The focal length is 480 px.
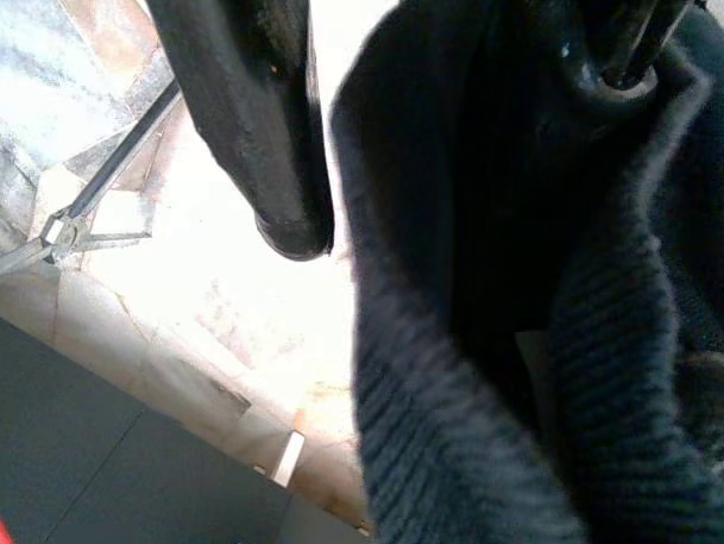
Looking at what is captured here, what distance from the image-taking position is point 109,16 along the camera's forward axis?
843 millimetres

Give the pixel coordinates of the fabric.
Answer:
[492,349]

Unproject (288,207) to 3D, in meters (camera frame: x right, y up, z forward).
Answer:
(-0.012, 0.010, 0.075)

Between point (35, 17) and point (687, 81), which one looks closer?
point (687, 81)

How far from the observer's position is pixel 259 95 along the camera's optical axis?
5.7 centimetres

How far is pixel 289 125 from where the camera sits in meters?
0.062

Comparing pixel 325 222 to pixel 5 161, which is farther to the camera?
pixel 5 161

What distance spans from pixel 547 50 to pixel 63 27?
1059 millimetres

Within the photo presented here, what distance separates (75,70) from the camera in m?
0.906

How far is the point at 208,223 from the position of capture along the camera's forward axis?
89.5cm

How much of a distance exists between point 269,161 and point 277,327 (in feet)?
3.061

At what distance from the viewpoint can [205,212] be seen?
2.897ft

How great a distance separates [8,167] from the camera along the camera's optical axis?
94.6cm

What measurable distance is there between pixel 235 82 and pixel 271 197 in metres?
0.019

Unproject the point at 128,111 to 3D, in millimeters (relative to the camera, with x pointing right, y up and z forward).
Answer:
(-449, 309, 922)

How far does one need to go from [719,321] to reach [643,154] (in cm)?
2.6

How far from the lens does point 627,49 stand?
0.057 m
